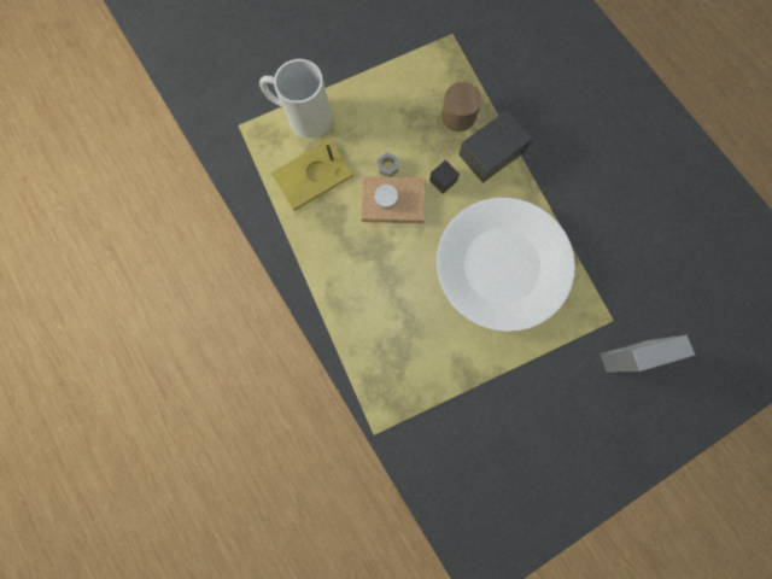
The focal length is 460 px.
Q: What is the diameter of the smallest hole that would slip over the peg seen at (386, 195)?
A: About 1.4in
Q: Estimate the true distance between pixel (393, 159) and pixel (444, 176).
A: About 3.4in
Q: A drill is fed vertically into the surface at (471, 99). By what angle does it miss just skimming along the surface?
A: About 90°
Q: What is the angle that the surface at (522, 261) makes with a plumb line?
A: About 90°
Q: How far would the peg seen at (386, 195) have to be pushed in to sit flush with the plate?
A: About 0.6in
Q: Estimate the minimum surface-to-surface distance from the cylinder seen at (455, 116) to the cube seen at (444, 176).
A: About 2.7in
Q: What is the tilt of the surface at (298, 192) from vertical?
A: About 90°
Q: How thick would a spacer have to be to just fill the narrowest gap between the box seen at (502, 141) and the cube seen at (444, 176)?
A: About 1.2in
